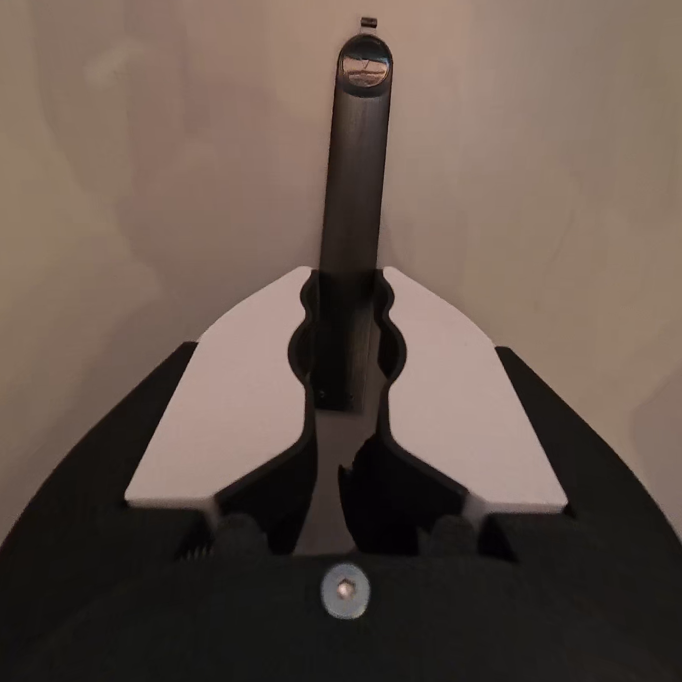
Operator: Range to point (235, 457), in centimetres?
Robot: About 7.1 cm
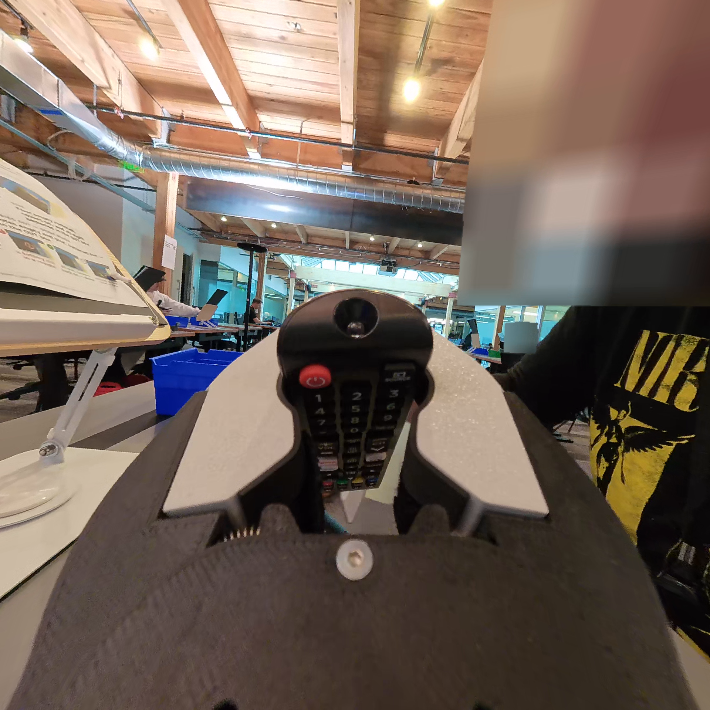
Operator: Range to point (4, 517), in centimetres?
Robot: About 24.6 cm
